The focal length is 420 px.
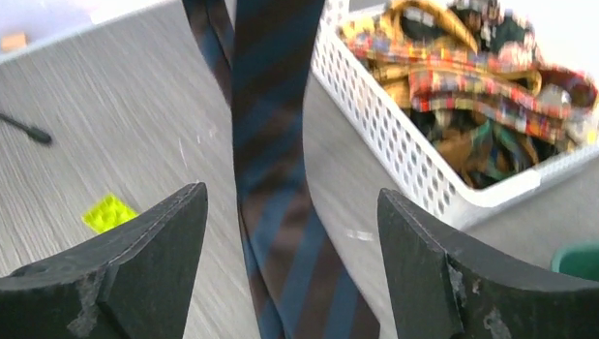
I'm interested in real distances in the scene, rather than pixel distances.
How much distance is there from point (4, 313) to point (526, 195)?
446 millimetres

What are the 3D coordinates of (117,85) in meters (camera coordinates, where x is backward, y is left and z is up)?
(-0.478, 0.211, 0.097)

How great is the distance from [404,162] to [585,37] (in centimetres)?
29.4

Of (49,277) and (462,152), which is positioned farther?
(462,152)

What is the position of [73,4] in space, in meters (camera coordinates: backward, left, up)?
(-0.577, 0.321, 0.234)

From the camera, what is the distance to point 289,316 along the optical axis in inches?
12.92

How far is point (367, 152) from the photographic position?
440 millimetres

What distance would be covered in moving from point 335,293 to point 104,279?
0.947 ft

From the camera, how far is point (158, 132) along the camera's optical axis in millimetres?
440

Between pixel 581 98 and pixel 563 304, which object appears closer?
pixel 563 304

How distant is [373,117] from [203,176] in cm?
17.5

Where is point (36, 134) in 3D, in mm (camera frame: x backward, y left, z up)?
(-414, 264, 35)

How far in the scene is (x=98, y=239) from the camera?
97 mm

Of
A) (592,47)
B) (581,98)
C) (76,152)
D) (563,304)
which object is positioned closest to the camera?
(563,304)

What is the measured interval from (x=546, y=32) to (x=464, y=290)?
549mm

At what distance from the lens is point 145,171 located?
40.9 cm

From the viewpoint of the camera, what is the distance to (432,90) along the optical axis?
37.7 cm

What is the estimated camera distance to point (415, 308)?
105mm

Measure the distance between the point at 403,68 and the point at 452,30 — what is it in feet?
0.29

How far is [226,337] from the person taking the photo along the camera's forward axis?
32.4 centimetres

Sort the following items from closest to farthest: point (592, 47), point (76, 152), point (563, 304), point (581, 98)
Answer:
point (563, 304) < point (581, 98) < point (76, 152) < point (592, 47)

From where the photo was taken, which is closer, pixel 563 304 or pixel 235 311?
pixel 563 304

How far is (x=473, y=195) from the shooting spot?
12.36 inches
